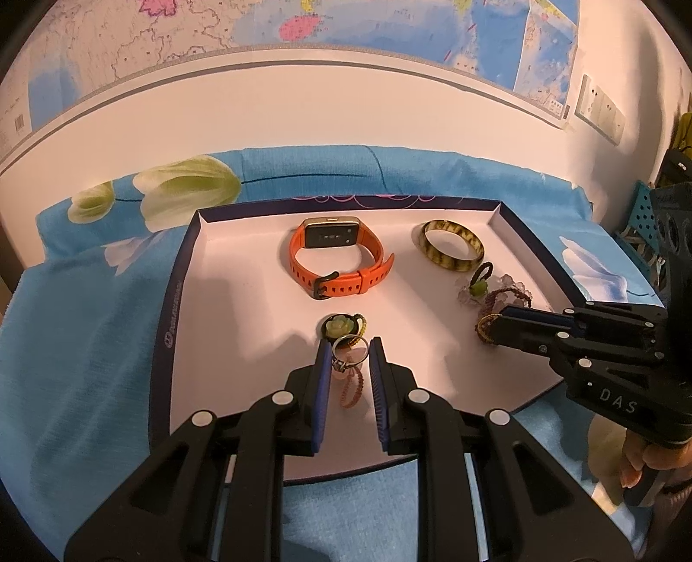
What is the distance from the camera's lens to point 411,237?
22.4 cm

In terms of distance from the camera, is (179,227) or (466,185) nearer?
(179,227)

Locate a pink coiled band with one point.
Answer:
[351,387]

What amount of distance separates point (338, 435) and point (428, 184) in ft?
0.906

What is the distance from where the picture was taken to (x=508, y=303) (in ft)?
0.570

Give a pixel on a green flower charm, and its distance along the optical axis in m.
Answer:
[340,324], 0.149 m

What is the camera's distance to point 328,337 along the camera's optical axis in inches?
5.72

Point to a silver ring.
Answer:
(349, 346)

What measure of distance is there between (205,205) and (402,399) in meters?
0.261

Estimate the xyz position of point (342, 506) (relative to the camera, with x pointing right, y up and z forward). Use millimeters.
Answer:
(-3, -106, 90)

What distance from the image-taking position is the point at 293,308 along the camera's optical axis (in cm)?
16.4

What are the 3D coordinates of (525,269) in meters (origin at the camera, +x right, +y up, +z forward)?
(0.174, 0.009, 0.220)

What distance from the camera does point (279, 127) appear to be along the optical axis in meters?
0.234

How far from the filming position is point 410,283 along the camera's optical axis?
0.620ft

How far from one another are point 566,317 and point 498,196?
26.2cm

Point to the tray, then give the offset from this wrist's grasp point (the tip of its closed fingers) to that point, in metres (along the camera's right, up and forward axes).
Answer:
(161, 328), offset (-0.097, 0.009, -0.019)

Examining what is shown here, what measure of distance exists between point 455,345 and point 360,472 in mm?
105

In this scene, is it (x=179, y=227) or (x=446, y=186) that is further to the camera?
(x=446, y=186)

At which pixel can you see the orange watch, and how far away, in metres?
[335, 259], 0.196 metres

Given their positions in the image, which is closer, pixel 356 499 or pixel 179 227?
pixel 356 499

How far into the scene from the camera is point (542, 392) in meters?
0.132

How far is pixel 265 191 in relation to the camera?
0.253 meters
